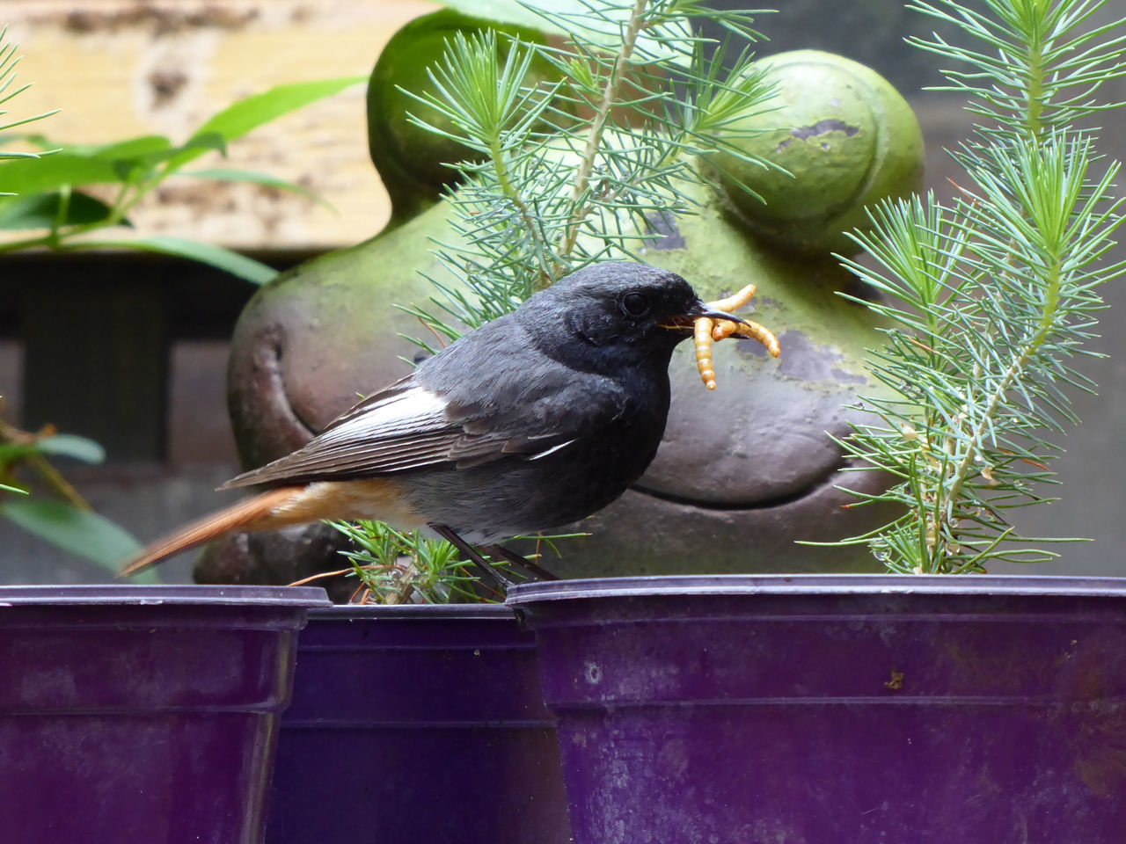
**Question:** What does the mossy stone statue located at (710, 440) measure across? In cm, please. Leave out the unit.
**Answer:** 15.4

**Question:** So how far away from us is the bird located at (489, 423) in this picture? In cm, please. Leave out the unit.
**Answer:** 39.5

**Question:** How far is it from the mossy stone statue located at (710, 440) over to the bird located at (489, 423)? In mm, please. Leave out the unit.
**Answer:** 68

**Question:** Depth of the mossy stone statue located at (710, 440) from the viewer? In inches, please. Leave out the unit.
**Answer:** 17.3

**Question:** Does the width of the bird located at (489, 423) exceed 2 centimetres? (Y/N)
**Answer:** Y

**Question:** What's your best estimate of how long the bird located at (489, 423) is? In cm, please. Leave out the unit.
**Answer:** 14.0

